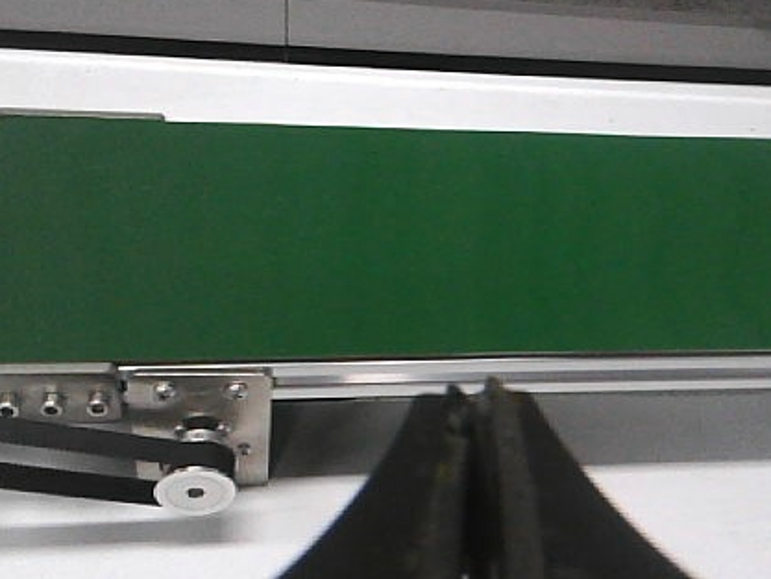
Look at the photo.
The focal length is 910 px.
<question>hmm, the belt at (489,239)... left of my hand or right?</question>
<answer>right</answer>
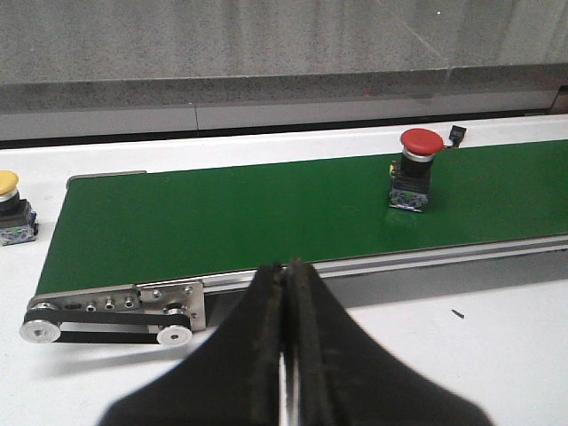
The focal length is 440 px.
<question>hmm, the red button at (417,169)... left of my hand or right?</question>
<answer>right</answer>
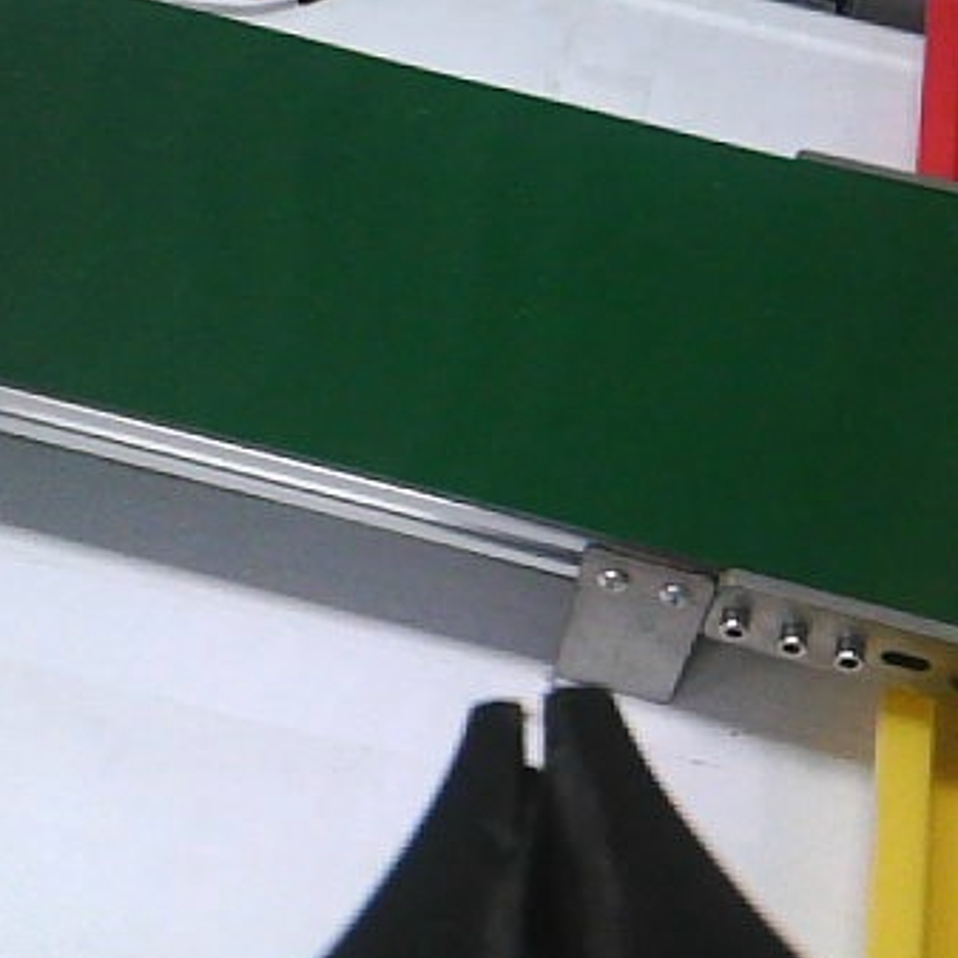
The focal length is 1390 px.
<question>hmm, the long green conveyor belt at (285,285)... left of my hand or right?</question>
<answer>left</answer>
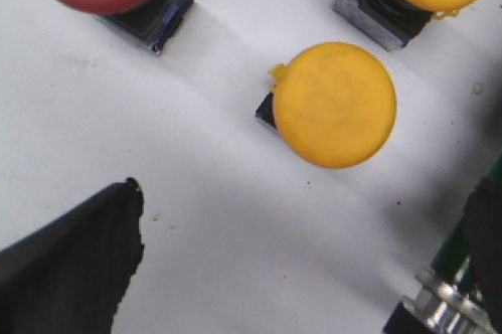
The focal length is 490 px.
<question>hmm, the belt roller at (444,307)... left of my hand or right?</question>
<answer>right</answer>
